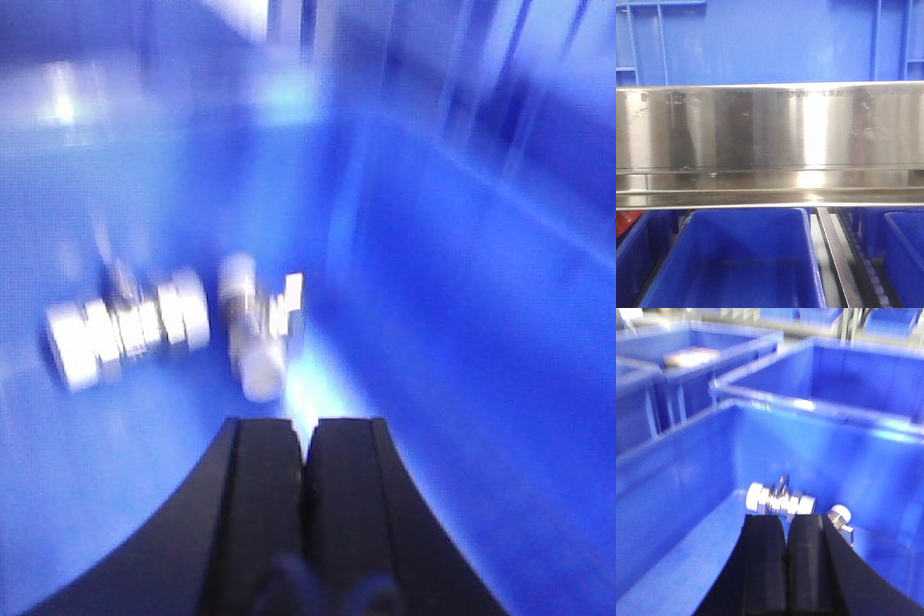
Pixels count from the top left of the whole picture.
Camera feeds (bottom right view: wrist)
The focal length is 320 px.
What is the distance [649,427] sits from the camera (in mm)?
546

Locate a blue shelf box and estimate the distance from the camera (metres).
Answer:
(677,494), 0.405 metres

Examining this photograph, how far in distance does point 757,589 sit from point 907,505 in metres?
0.377

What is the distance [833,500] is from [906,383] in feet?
1.533

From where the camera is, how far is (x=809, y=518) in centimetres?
11.0

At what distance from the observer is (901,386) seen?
2.543 feet

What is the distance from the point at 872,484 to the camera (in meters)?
0.424

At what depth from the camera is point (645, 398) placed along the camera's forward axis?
1.707ft

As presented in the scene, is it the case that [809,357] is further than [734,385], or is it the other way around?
[809,357]

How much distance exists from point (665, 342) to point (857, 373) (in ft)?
1.742

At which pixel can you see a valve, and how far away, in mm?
[778,498], 463 mm

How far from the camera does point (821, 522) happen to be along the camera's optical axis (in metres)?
0.108

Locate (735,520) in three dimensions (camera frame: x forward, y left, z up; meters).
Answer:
(0.467, 0.051, -0.086)

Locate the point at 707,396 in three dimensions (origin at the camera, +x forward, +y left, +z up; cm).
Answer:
(61.7, 12.1, 12.7)

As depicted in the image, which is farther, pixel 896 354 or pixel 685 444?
pixel 896 354

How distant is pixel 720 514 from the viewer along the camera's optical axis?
48.0 cm

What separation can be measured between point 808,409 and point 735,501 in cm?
19.2

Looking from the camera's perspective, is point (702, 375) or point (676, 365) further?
point (676, 365)

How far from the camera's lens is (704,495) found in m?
0.458
